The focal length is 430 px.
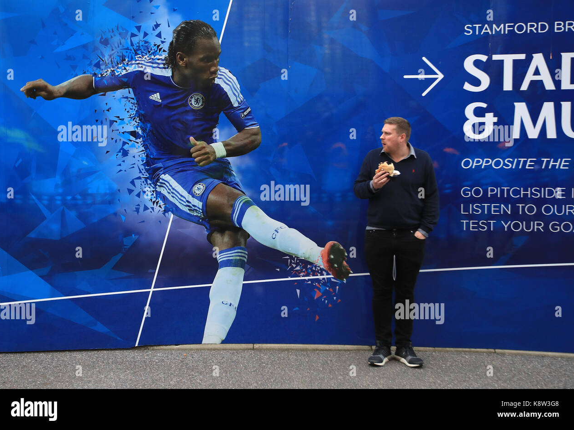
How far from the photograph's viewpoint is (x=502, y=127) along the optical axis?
3789 millimetres

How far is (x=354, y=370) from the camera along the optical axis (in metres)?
3.44

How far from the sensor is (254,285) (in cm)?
390

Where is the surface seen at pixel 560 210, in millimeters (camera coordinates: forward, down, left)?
(3797, -41, -2429)

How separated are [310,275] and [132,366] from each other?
1690 mm

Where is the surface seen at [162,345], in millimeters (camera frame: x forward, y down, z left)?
(3903, 1200, 1137)

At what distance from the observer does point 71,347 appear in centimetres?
386

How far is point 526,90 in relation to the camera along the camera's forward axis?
376 centimetres

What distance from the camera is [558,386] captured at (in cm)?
318

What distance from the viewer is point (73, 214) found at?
383 cm

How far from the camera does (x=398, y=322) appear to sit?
3647mm

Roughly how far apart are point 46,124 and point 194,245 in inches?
66.7

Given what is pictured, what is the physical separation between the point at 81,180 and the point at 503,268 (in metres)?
3.88

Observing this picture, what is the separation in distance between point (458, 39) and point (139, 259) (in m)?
3.46

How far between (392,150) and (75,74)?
9.38ft

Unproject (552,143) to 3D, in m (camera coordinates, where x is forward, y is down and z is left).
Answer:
(3.77, -0.63, -2.34)

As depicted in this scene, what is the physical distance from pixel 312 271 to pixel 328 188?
768 millimetres

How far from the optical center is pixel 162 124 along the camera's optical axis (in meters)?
3.80
